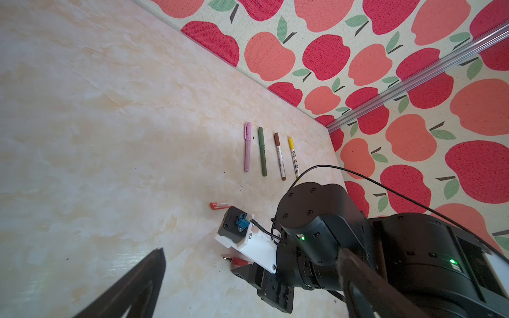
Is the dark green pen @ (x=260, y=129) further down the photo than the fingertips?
No.
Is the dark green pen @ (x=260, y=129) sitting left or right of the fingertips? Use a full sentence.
To line up with the dark green pen @ (x=260, y=129), the gripper must shift right.
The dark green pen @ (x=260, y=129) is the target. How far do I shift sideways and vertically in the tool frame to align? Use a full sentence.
The alignment correction needed for the dark green pen @ (x=260, y=129) in the gripper's own frame is 3.5 centimetres right and 7.9 centimetres down.
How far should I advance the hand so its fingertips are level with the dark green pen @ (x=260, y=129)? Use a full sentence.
The fingertips would come level with the dark green pen @ (x=260, y=129) after a forward move of 42.5 centimetres.
